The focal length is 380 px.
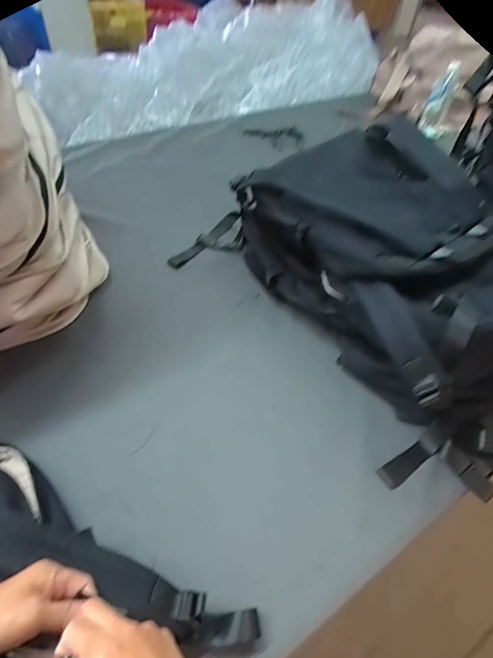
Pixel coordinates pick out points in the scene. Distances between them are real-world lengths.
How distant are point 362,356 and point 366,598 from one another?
863 millimetres

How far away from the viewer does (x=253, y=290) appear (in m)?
0.74

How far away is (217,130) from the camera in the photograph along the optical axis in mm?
1181

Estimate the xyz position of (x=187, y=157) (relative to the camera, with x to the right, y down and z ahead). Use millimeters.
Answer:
(-176, -513, 1142)

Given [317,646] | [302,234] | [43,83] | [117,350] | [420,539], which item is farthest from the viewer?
[43,83]

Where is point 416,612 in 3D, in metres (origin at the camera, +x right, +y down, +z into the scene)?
(0.476, 0.794, 1.070)

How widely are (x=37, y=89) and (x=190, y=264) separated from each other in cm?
131.8

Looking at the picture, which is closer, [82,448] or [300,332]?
[82,448]

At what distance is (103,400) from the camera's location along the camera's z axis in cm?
62.5

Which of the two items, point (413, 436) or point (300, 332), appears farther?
point (300, 332)

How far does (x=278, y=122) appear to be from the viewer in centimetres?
120.7

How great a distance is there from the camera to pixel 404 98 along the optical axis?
4.656 ft

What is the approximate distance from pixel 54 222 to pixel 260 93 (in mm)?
1175

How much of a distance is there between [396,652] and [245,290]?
1070 mm

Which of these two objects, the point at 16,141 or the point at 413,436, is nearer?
the point at 16,141

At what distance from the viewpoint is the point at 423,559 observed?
111.7 cm

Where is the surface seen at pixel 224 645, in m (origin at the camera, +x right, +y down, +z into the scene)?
(-0.022, 0.318, 0.384)

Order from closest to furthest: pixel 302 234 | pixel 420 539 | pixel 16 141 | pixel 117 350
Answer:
pixel 16 141, pixel 302 234, pixel 117 350, pixel 420 539

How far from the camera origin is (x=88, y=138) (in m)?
1.55

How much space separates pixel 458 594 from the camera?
1102 mm

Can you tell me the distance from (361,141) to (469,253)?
1.078 feet

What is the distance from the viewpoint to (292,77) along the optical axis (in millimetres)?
1413

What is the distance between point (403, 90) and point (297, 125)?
1.818ft
